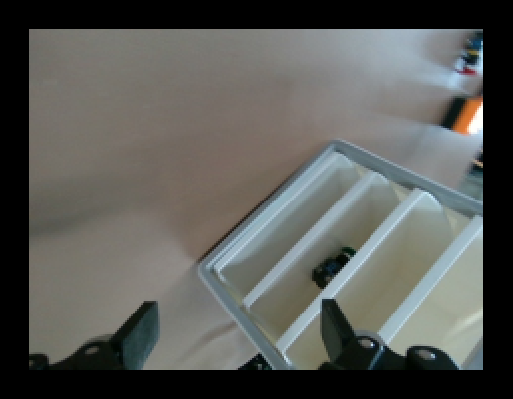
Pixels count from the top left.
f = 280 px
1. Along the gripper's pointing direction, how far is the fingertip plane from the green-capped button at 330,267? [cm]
26.7 centimeters
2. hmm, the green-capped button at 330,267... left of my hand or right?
right
